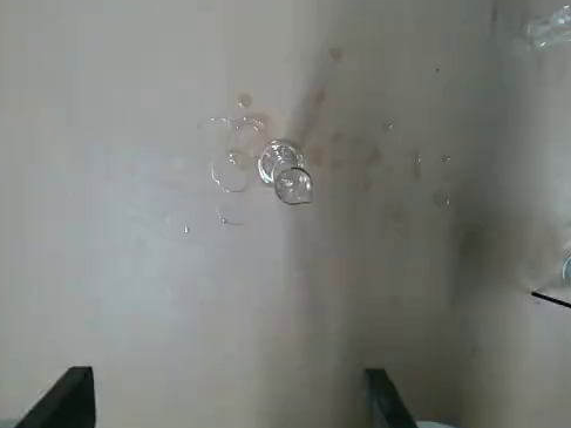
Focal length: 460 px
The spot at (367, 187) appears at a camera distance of 610 millimeters.
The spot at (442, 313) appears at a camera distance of 655 millimeters.
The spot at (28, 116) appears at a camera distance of 556 millimeters.
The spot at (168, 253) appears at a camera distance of 605 millimeters.
